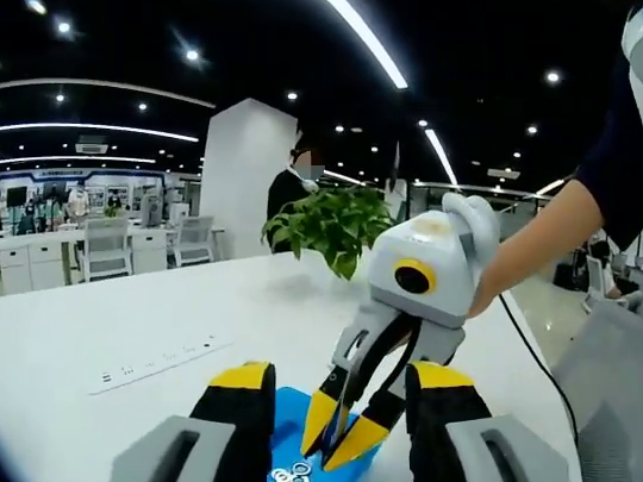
For this image, determine the depth of the surface at <156, 304>. Use m.

0.53 m

Tell me the distance between the camera and the surface at <214, 111>. Use m.

3.67 m

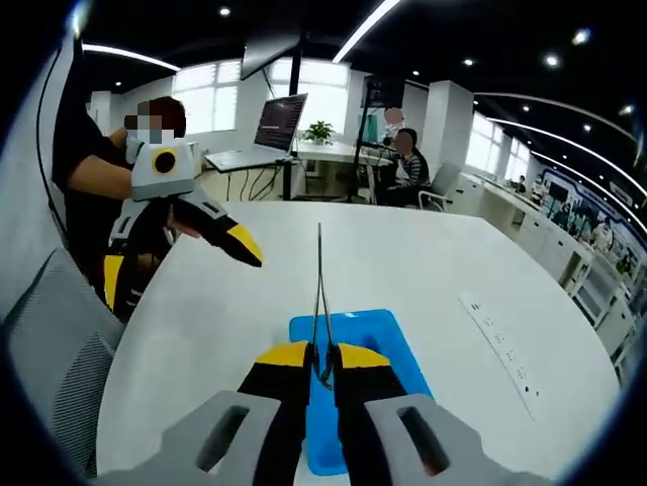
For this image, determine the depth of the surface at <438, 398>. Use m.

0.18 m

Tell me the distance between the camera and the surface at <307, 115>. Use m.

3.56 m

